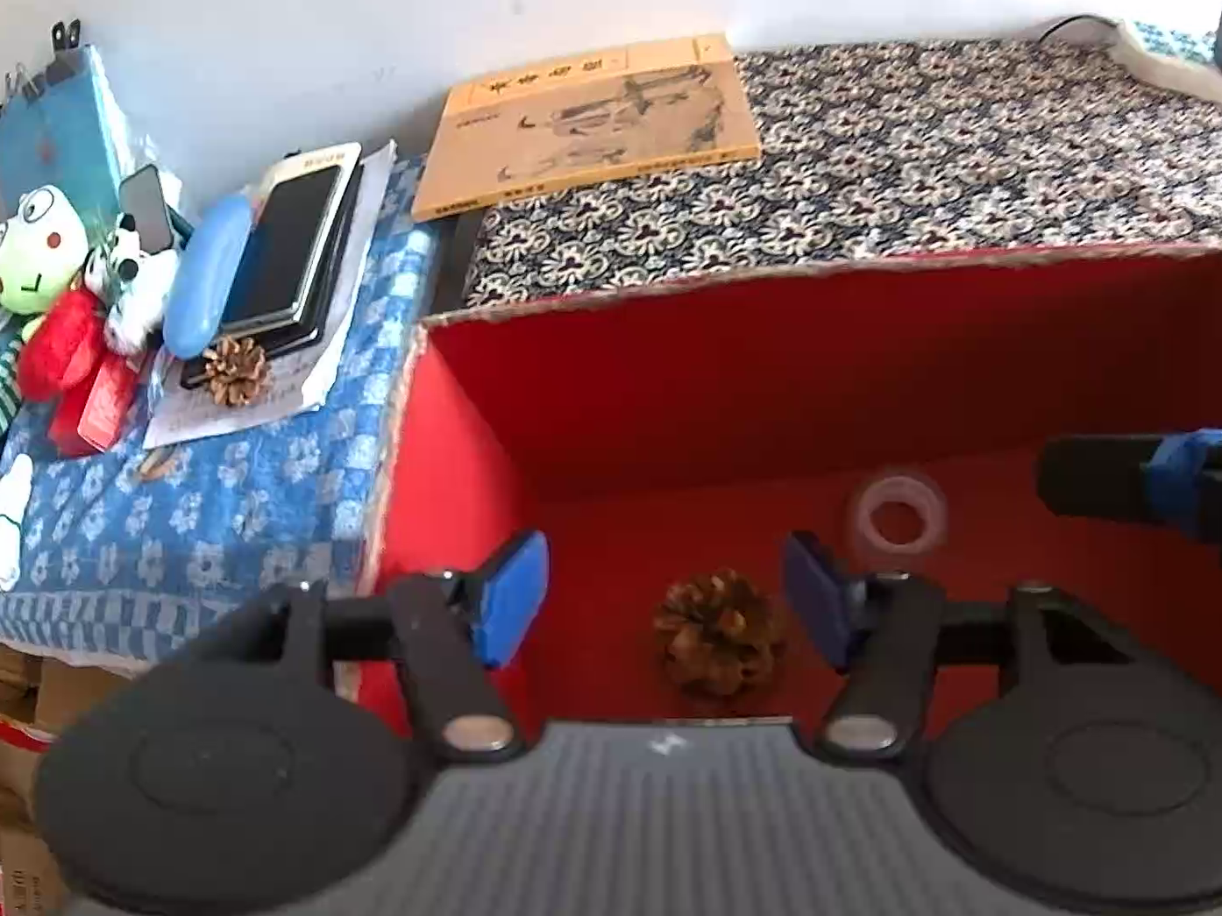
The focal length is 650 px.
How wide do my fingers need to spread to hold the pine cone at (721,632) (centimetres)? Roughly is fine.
Around 4 centimetres
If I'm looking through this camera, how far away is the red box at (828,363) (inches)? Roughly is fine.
Around 8 inches
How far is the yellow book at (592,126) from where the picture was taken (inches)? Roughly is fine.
Around 17 inches
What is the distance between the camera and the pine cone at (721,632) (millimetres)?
Around 208 millimetres
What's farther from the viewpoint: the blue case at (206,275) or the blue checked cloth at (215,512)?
The blue case
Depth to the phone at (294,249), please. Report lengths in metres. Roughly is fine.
Around 0.42 metres
